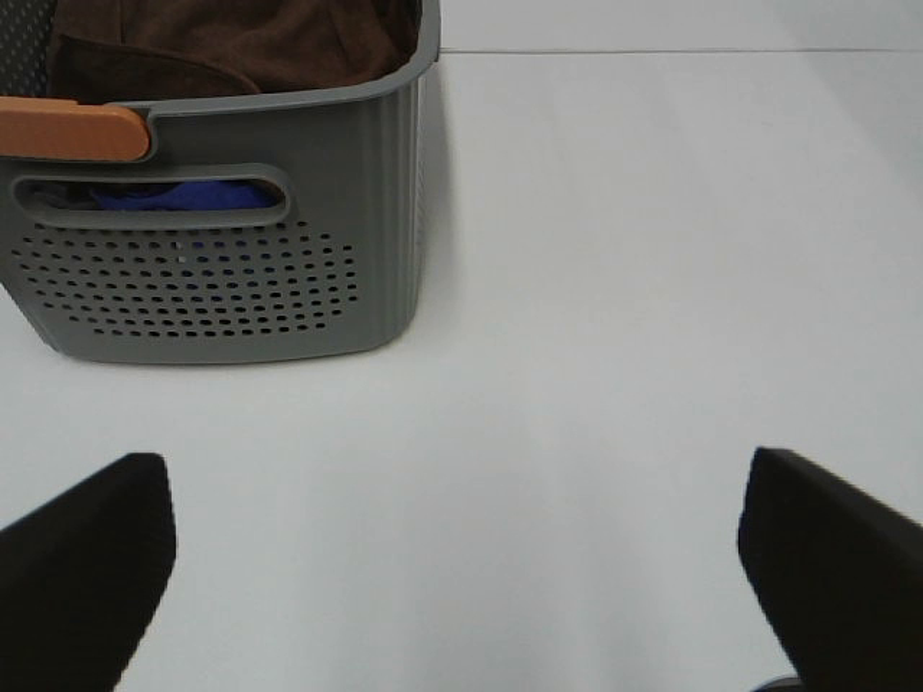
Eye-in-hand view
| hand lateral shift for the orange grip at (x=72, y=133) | left by 15.3 centimeters |
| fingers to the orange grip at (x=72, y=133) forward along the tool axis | 19.8 centimeters |
